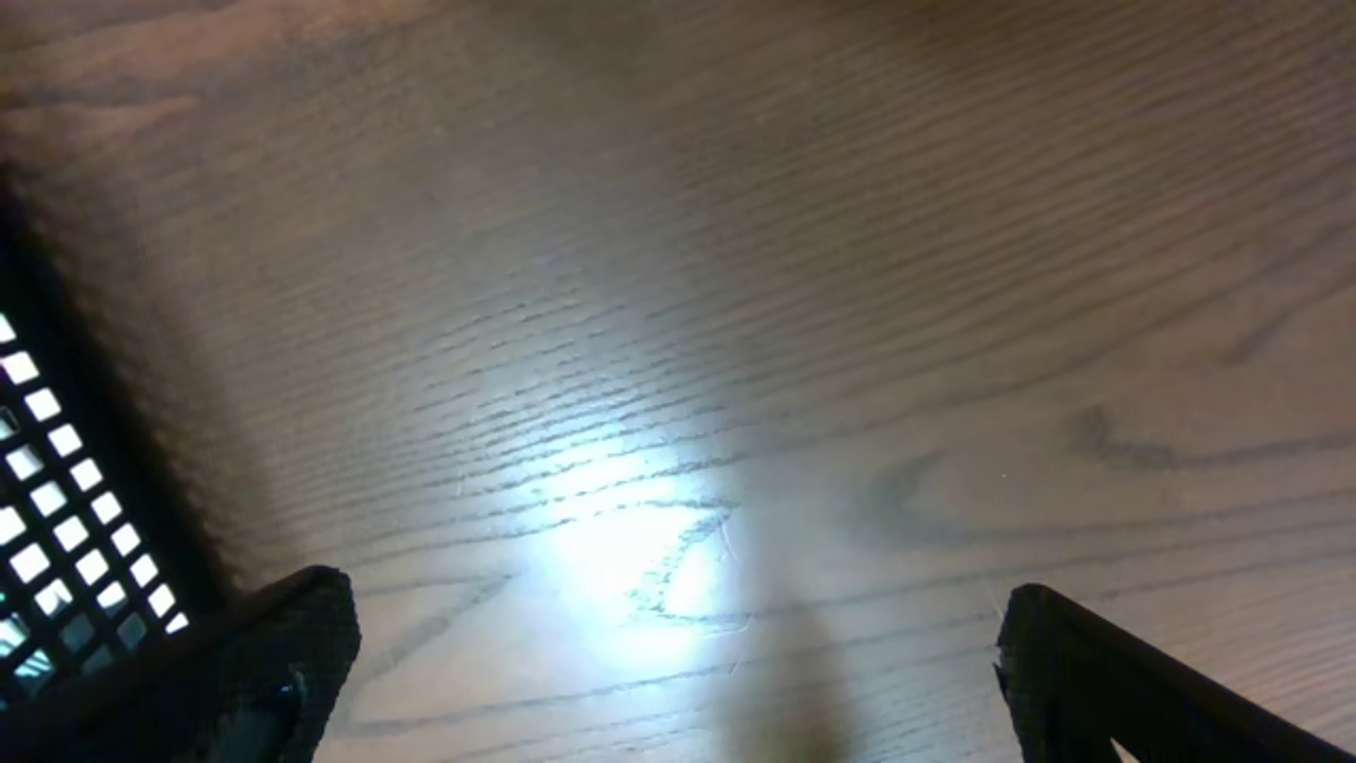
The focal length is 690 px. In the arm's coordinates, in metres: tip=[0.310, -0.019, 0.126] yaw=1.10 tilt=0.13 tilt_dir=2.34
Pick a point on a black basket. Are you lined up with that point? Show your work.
Black basket: at (111, 581)
Going straight down, the gripper lands at: (656, 356)
Gap right in the picture ~ -0.170 m
Gap up in the picture ~ -0.064 m
Picture right, in the arm's axes = (cos(yaw), sin(yaw)) = (cos(1.10), sin(1.10)) = (0.454, 0.891)
Picture up, in the arm's axes = (-sin(yaw), cos(yaw)) = (-0.891, 0.454)
Move = gap right * picture right + gap up * picture up = -0.170 * (0.454, 0.891) + (-0.064) * (-0.891, 0.454) = (-0.020, -0.181) m
Goal = tip + move = (0.310, -0.019) + (-0.020, -0.181) = (0.290, -0.200) m
Length of the move = sqrt((-0.020)**2 + (-0.181)**2) = 0.182 m
Lined up (within 0.02 m)? 0.182 >= 0.02, so no
